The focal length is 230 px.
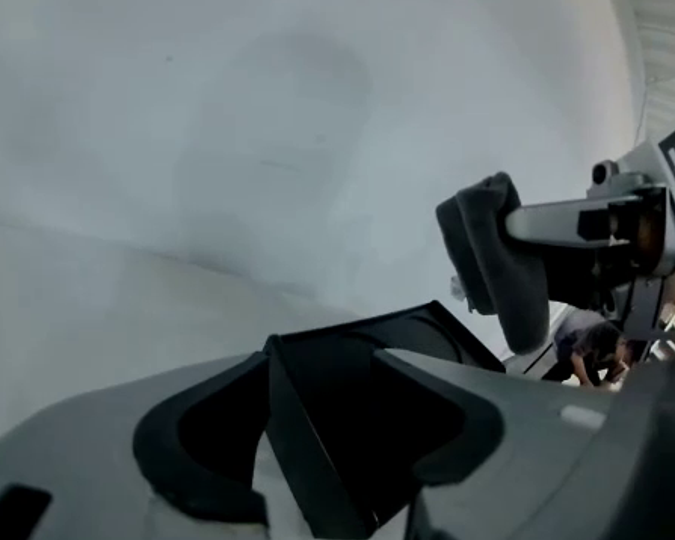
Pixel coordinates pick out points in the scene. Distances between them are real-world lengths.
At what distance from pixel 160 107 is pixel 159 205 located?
0.396ft

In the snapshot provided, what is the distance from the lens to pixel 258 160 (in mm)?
251

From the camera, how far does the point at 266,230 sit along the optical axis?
0.308 m

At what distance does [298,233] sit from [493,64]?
43.9 centimetres

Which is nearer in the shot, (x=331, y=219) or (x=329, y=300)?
(x=331, y=219)

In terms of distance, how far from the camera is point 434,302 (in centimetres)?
30.9

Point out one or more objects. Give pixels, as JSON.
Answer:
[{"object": "cloth", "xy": [496, 260]}]

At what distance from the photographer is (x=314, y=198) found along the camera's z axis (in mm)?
307

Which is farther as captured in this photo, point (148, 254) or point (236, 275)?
point (236, 275)

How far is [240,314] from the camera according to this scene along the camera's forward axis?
26.9 cm

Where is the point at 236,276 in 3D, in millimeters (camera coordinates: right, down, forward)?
(-147, 12, 313)

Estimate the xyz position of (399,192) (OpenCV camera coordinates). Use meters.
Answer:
(0.102, -0.124, 0.350)

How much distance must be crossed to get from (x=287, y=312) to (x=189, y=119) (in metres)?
0.273

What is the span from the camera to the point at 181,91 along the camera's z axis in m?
0.170

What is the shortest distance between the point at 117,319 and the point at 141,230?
12.4 centimetres

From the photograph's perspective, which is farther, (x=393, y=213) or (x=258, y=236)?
(x=393, y=213)

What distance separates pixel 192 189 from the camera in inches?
9.39

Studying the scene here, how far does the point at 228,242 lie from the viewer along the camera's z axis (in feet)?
0.973
